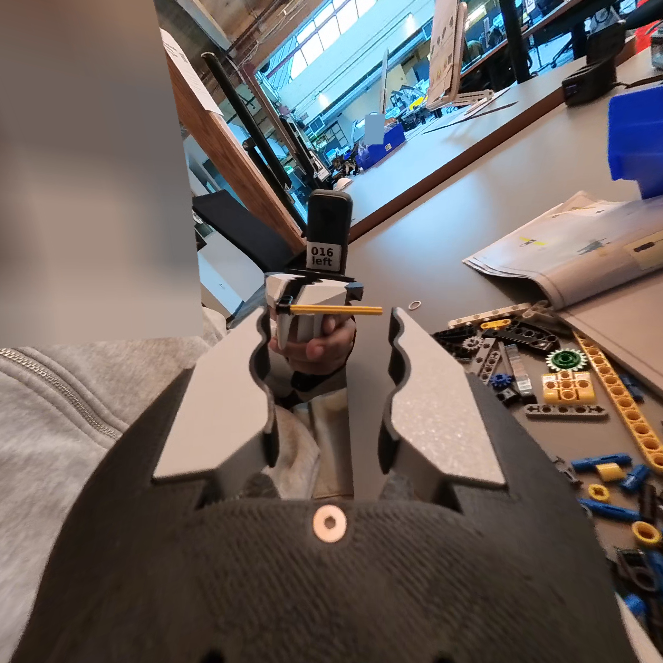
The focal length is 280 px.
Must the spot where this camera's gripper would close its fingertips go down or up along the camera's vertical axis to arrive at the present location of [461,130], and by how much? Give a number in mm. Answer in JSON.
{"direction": "up", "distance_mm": 644}

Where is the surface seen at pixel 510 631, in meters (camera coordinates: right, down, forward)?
(0.025, 0.042, 0.039)

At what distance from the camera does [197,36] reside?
156.66 inches

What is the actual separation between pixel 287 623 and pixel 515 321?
26.1 centimetres

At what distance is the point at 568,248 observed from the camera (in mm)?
243

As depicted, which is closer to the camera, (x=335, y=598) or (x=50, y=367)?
(x=335, y=598)

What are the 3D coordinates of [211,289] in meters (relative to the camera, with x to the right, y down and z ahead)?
(-1.859, -0.655, 4.309)

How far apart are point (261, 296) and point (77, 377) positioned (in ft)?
13.621

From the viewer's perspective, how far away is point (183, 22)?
3.628 meters

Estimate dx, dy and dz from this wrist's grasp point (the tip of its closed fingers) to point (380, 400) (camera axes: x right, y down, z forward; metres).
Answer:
(0.047, 0.081, 0.116)

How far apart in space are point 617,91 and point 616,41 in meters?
0.089

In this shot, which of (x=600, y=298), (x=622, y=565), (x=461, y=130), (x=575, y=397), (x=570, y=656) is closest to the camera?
(x=570, y=656)

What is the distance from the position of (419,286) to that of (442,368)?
0.316 metres

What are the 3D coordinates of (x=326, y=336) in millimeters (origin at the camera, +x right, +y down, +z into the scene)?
(-4, 4, 228)

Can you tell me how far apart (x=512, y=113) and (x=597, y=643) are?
38.63 inches

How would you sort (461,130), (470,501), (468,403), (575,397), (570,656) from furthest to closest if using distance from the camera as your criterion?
(461,130) > (575,397) > (468,403) > (470,501) > (570,656)

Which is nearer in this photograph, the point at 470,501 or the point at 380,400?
the point at 470,501

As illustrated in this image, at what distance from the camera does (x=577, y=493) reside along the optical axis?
0.467 ft

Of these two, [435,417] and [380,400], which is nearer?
[435,417]

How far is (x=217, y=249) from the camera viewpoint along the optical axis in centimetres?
447.3

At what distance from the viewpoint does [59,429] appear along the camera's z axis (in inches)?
6.76

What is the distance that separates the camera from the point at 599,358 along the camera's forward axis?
17.7 cm

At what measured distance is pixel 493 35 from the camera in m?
3.817

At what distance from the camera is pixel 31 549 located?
5.42 inches

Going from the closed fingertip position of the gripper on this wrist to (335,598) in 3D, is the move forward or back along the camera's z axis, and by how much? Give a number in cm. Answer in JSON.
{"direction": "back", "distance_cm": 11.1}

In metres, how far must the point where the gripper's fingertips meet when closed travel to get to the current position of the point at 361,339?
0.226

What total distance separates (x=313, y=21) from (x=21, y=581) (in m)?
7.269
